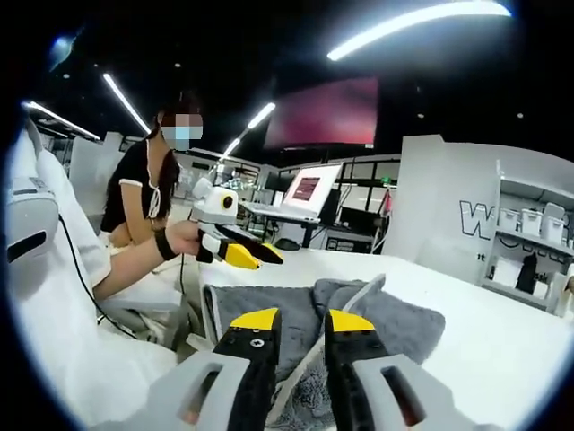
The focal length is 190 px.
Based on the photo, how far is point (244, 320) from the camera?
88 millimetres

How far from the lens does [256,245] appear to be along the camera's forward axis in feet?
0.986

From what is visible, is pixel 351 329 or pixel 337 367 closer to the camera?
pixel 337 367

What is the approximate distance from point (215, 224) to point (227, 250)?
73mm

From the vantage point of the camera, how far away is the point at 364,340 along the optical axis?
0.071 meters

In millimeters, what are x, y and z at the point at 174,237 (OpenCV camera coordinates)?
(-212, 24, 282)

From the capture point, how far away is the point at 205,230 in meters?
0.285

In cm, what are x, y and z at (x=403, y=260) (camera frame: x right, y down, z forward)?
(44.2, 15.1, 67.9)

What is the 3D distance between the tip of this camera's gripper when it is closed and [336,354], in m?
0.063

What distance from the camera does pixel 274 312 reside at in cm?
9.9

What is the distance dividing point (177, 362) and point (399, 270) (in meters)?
0.614

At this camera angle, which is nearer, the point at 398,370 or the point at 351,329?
the point at 398,370

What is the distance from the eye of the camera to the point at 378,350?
6.1 cm

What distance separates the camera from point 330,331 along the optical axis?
0.278 ft

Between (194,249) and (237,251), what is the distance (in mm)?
104

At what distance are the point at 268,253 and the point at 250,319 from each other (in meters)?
0.206

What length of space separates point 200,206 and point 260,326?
0.267m

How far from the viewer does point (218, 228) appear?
0.303 metres

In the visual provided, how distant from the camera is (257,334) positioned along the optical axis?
77 millimetres

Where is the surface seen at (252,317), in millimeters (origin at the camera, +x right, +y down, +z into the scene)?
(-23, 50, 91)

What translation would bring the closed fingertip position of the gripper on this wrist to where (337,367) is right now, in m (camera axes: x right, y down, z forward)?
(0.005, 0.001, -0.070)
